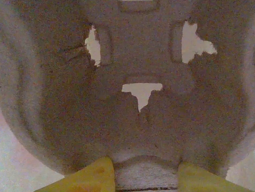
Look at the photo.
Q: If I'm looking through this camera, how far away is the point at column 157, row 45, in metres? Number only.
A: 0.108
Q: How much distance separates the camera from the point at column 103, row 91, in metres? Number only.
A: 0.112
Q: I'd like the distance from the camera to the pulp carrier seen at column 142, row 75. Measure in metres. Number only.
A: 0.113
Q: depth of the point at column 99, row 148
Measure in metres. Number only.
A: 0.092
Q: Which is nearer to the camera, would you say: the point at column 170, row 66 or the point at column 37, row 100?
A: point at column 37, row 100
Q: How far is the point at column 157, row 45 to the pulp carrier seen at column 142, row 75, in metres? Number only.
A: 0.017
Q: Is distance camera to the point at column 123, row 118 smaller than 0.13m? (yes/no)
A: Yes
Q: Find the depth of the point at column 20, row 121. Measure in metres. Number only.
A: 0.082
